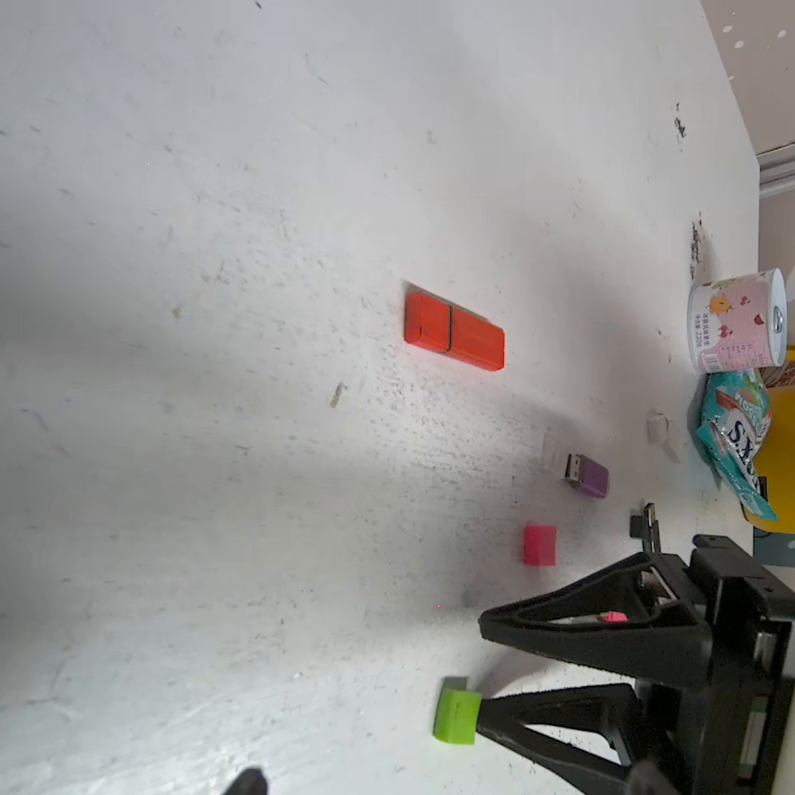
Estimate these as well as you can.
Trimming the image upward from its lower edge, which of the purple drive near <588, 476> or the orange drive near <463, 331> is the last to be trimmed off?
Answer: the orange drive
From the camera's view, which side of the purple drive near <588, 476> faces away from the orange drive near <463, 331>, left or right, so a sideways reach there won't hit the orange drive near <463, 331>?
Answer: right
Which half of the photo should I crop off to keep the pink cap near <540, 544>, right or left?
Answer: left
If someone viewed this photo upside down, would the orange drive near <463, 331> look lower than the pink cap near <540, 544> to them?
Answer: yes
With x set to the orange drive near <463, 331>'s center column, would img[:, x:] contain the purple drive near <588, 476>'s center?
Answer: yes
